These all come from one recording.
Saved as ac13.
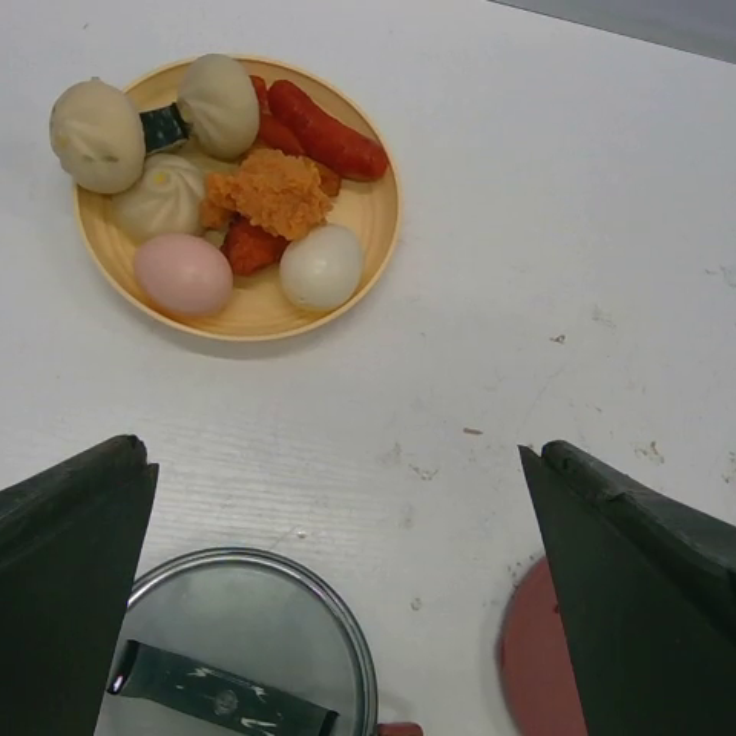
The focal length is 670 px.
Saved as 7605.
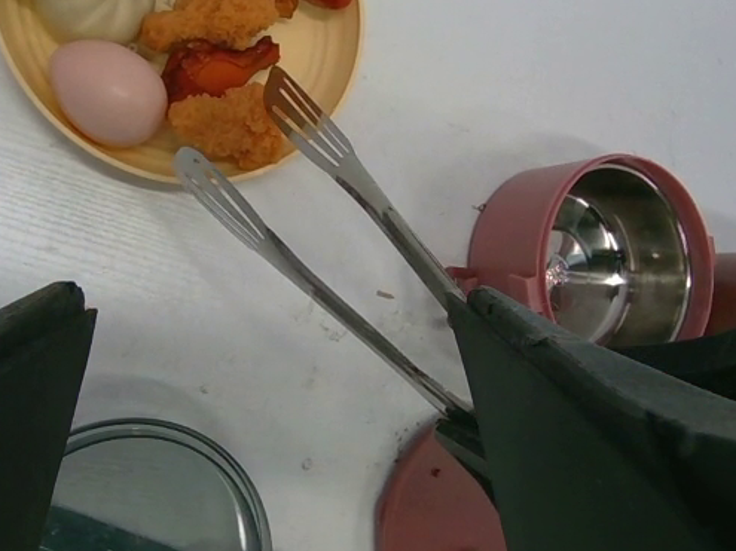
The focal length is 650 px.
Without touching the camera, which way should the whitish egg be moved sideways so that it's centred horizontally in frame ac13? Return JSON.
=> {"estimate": "right"}
